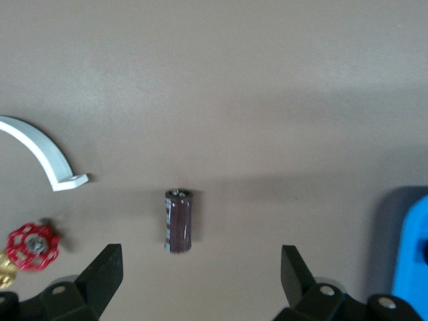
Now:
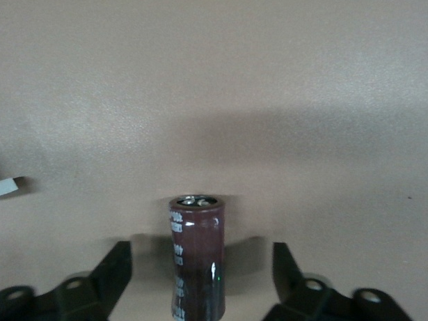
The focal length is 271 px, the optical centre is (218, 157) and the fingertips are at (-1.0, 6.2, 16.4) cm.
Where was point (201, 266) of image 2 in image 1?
[179, 224]
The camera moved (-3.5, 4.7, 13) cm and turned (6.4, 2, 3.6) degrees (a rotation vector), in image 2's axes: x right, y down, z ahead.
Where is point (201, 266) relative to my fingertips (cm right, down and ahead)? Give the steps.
Match in image 1: (179, 224)
Lens distortion: small
Corrected for the turn = (179, 224) rotated by (-6.4, -2, -3.6) degrees = (173, 260)
Disparity in x = 173 − 201 = -28 px
Pixels from centre = 173 − 218 = -45 px
Depth = (focal length × move right − pixels from centre × move ahead) / disparity = (271 × (-3.5) − (-45) × 13) / (-28) = (-948.5 − (-585)) / (-28) = -363.5 / (-28) = 13.0 cm
Right of the camera = (x − centre x) × depth / focal length = (201 − 218) × 13.0 / 271 = -0.8 cm
Down from the camera = (y − centre y) × depth / focal length = (266 − 157) × 13.0 / 271 = 5.2 cm
From the fingertips = (right, down, depth) − fingertips = (-0.8, 5.2, 13.0) − (-1.0, 6.2, 16.4) = (0.2, -1.0, -3.4) cm
If I closed now, would that point be between the fingertips? maybe
